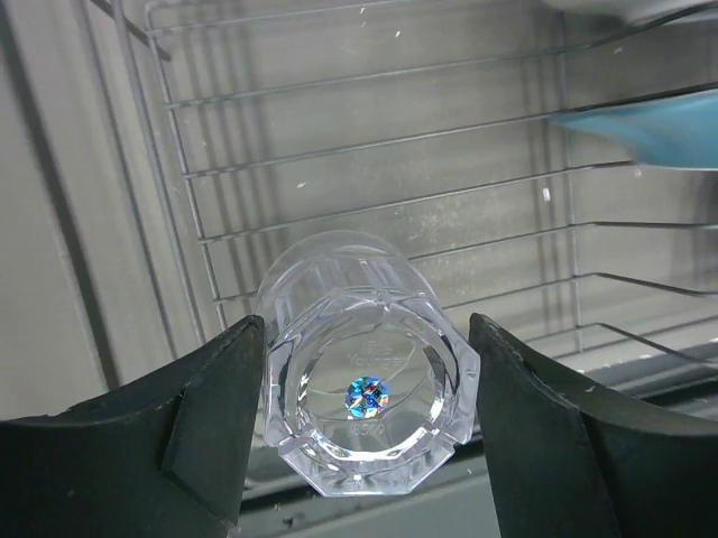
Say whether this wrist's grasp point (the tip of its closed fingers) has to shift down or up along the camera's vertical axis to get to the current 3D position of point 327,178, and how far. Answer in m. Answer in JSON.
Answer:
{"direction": "up", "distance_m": 0.067}

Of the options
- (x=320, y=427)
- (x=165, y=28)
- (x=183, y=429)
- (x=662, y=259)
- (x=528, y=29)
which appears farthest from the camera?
(x=662, y=259)

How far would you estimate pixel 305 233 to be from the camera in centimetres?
23.4

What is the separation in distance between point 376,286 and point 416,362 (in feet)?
0.08

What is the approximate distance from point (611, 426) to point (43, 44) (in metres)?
0.26

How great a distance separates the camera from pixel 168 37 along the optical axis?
8.07 inches

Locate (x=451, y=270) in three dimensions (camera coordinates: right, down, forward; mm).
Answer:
(50, 0, 253)

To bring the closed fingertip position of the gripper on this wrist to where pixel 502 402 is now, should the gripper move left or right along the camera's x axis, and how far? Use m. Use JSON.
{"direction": "right", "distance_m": 0.034}

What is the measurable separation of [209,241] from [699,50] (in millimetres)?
301

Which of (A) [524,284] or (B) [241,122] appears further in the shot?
(A) [524,284]

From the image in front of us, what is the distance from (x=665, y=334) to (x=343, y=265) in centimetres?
25.4

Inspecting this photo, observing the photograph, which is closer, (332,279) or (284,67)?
(332,279)

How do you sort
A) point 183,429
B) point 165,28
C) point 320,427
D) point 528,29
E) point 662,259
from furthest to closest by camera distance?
point 662,259 > point 528,29 > point 165,28 > point 320,427 > point 183,429

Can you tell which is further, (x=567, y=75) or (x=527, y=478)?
(x=567, y=75)

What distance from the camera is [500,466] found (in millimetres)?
112

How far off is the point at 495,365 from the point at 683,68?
253 mm

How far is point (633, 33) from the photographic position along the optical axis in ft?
0.81

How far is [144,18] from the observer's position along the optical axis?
20.1 centimetres

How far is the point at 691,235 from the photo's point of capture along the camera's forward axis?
10.99 inches

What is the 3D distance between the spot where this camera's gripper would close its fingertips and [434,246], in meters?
0.11

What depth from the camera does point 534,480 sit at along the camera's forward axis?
3.52 inches

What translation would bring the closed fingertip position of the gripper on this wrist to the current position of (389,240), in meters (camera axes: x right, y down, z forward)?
(0.013, -0.035, 0.094)

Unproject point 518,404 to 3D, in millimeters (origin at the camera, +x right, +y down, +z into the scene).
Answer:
(35, 30, 99)

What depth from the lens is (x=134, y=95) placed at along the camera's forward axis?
207 mm

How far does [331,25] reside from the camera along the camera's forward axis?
21.7 centimetres

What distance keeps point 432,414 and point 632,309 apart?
0.709ft

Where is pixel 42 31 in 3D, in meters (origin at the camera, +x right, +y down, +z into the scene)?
(-0.145, -0.107, 0.195)
